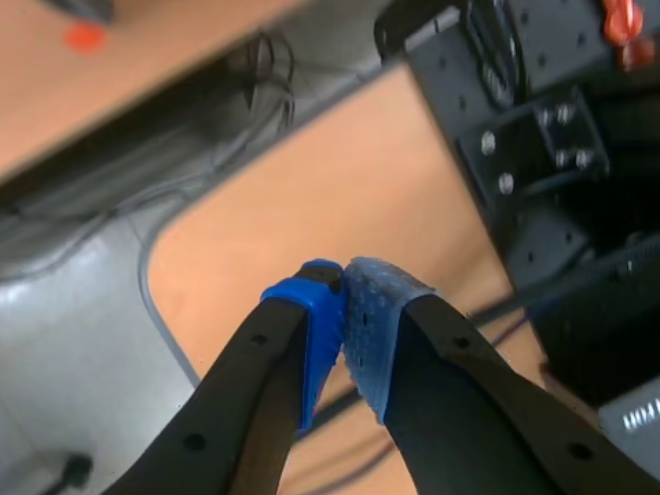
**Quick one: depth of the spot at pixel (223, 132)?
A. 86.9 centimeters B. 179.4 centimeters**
A

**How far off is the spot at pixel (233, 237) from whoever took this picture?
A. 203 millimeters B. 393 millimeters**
B

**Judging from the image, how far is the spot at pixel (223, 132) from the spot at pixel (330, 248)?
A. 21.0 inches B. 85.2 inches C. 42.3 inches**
A

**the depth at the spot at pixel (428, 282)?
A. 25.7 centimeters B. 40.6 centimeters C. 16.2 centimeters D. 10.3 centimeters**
B

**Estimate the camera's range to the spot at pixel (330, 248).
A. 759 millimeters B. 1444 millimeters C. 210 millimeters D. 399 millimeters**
D

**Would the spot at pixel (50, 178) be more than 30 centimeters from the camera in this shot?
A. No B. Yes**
B

